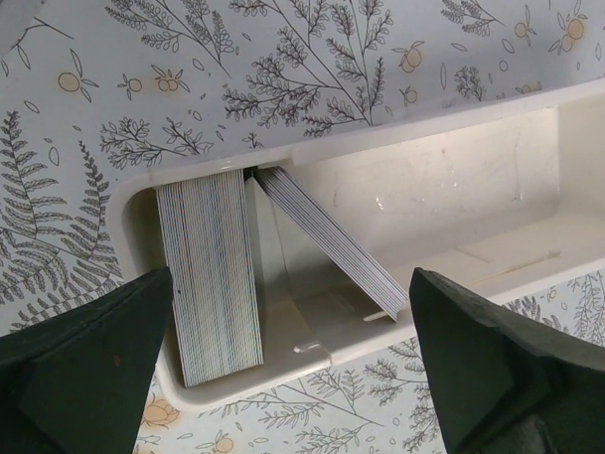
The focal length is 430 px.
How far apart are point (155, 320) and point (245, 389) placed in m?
0.066

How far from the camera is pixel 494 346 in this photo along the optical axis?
8.8 centimetres

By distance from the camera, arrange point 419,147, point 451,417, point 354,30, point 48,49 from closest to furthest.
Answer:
point 451,417 → point 48,49 → point 354,30 → point 419,147

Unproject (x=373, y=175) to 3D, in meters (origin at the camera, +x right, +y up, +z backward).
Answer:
(0.039, 0.029, -0.237)

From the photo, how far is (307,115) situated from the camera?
0.222 metres

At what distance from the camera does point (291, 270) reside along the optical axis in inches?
9.27

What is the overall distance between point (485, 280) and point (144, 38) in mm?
203

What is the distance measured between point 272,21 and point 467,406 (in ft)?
0.609

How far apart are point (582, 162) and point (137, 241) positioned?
0.258 metres

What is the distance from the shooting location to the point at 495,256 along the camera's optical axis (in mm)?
243

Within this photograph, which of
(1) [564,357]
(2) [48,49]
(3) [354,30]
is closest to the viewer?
(1) [564,357]

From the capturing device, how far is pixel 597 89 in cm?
19.8

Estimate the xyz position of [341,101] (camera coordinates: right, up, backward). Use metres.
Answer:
(0.020, 0.066, -0.226)

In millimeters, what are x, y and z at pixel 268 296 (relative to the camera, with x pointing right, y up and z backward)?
(-19, -38, -234)

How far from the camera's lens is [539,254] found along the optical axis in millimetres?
235

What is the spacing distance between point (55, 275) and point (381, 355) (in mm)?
190

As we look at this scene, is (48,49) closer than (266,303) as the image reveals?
Yes

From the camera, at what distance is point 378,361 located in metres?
0.269

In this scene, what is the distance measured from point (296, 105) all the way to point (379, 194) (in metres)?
0.067

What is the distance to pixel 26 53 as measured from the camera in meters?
0.179

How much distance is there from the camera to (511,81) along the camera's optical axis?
256 mm

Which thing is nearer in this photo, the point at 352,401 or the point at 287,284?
the point at 287,284

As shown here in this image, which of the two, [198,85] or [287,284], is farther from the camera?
[287,284]
